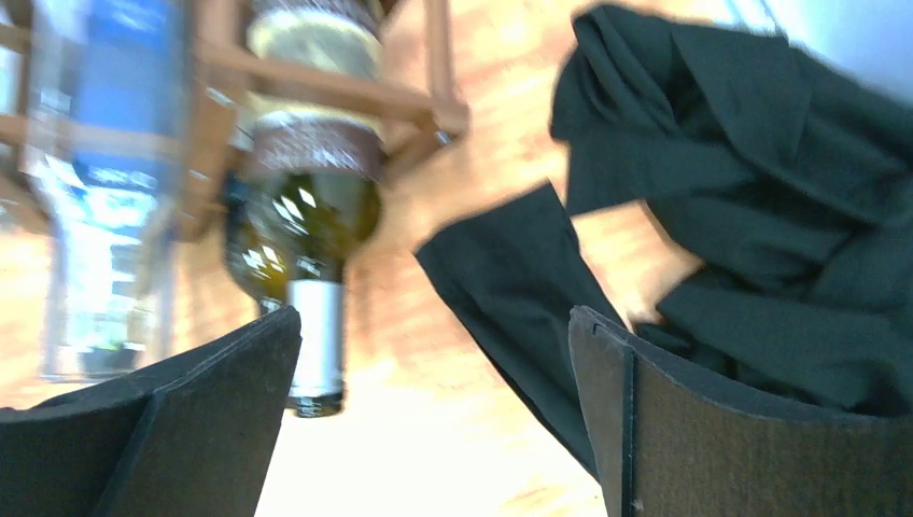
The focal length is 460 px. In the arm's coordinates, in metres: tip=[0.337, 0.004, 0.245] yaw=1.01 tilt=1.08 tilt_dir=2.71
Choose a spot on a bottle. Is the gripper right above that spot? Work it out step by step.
Bottle: at (314, 201)
Spot straight below the gripper: (511, 335)
Gap right in the picture ≈ -0.080 m
Gap up in the picture ≈ 0.063 m
Picture right, in the arm's axes = (cos(yaw), sin(yaw)) = (cos(1.01), sin(1.01)) = (0.532, 0.847)
Picture up, in the arm's axes = (-sin(yaw), cos(yaw)) = (-0.847, 0.532)
Move = gap right × picture right + gap up × picture up = -0.080 × (0.532, 0.847) + 0.063 × (-0.847, 0.532) = (-0.096, -0.034) m
Target = tip + move = (0.337, 0.004) + (-0.096, -0.034) = (0.241, -0.030) m
Length of the move = √((-0.096)² + (-0.034)²) = 0.102 m
Lined up (within 0.02 m)? 0.102 ≥ 0.02, so no
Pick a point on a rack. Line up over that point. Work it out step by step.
Rack: at (233, 72)
Spot straight below the gripper: (511, 335)
Gap right in the picture ≈ -0.082 m
Gap up in the picture ≈ 0.097 m
Picture right, in the arm's axes = (cos(yaw), sin(yaw)) = (cos(1.01), sin(1.01)) = (0.532, 0.847)
Picture up, in the arm's axes = (-sin(yaw), cos(yaw)) = (-0.847, 0.532)
Move = gap right × picture right + gap up × picture up = -0.082 × (0.532, 0.847) + 0.097 × (-0.847, 0.532) = (-0.126, -0.018) m
Target = tip + move = (0.337, 0.004) + (-0.126, -0.018) = (0.211, -0.014) m
Length of the move = √((-0.126)² + (-0.018)²) = 0.127 m
Lined up to begin with (within 0.02 m)? 0.127 ≥ 0.02, so no
